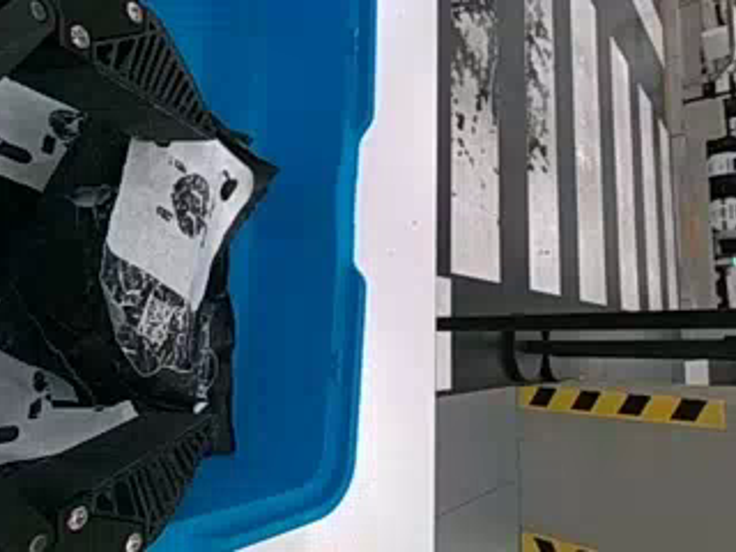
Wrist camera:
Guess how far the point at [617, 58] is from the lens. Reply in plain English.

4.1m.

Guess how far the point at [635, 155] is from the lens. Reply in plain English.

4.3m.

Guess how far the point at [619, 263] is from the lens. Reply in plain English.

3.7m.

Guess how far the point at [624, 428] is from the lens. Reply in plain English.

1.9m.

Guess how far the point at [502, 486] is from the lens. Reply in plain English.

2.0m.

